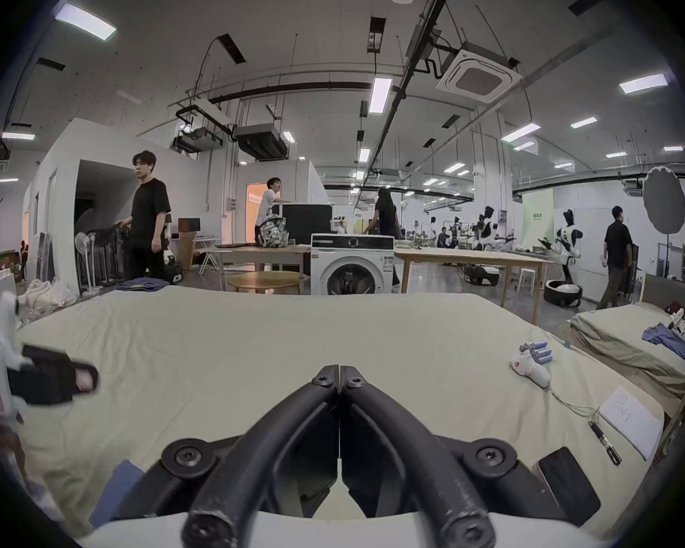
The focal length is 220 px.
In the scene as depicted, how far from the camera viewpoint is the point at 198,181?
5.095 meters

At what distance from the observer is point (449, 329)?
0.661 metres

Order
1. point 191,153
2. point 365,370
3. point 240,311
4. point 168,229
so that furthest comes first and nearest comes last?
point 191,153, point 168,229, point 240,311, point 365,370

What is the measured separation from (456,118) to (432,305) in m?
8.281

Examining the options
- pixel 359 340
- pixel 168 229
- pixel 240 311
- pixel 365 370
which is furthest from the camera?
pixel 168 229

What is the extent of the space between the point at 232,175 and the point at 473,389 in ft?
23.656

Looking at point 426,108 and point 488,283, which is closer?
point 488,283

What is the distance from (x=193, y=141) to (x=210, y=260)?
10.709 ft

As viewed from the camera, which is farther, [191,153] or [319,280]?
[191,153]

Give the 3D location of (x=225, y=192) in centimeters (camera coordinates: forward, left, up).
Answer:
(549.1, 340.1, 237.9)

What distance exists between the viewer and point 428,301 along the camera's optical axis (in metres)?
0.967

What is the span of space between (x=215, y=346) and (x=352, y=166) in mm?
9062

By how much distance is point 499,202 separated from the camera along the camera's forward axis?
528.5 centimetres

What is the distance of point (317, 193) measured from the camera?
24.570ft

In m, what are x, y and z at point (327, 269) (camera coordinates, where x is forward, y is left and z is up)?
(1.537, 0.108, 0.029)

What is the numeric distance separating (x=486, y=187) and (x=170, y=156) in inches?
347.53

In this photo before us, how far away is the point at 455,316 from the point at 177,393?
2.962ft

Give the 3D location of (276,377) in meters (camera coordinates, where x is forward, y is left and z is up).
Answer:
(0.417, 0.139, -0.221)

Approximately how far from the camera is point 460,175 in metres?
7.326

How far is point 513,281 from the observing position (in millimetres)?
4099

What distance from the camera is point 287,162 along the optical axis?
5973 mm

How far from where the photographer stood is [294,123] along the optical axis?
6845 mm

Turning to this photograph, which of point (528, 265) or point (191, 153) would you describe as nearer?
point (528, 265)
